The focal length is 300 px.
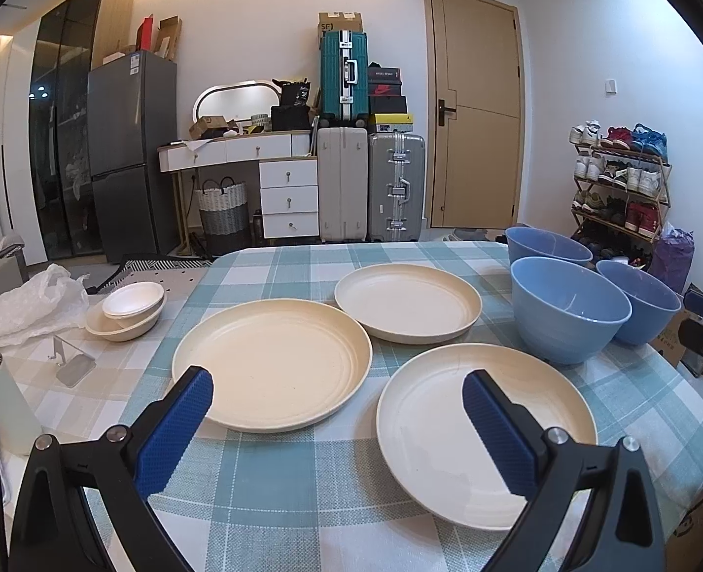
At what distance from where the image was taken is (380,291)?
1.762ft

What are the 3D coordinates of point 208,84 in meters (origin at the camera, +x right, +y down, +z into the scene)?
(-1.248, -1.795, 2.042)

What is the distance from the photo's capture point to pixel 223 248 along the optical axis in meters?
2.249

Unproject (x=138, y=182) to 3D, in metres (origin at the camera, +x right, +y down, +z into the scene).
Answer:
(-1.665, -0.817, 1.857)

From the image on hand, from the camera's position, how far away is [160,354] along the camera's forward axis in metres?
0.364

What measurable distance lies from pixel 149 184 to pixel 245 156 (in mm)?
831

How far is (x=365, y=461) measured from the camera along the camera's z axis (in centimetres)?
24.7

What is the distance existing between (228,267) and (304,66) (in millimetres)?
2355

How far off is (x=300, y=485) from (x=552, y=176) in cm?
330.7

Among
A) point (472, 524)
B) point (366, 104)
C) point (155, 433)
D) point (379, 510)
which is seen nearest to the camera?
point (155, 433)

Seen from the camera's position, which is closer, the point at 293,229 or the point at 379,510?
the point at 379,510

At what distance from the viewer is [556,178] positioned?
2380 millimetres

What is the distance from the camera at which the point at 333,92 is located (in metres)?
1.953

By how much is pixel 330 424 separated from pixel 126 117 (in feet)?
8.586

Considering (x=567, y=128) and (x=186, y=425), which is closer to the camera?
(x=186, y=425)

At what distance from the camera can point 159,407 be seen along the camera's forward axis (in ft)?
0.252

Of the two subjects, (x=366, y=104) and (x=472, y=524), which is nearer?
(x=472, y=524)

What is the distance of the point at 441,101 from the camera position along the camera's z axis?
245.7cm

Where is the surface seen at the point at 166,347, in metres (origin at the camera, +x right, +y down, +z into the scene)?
(-0.270, 0.091, 0.380)

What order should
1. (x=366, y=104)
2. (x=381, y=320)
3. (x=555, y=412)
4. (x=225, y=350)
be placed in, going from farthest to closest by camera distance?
(x=366, y=104) > (x=381, y=320) > (x=225, y=350) > (x=555, y=412)

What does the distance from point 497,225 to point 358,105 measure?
204.7 cm

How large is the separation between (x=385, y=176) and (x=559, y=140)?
1.886 m

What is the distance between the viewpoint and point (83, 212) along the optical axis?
6.574 ft
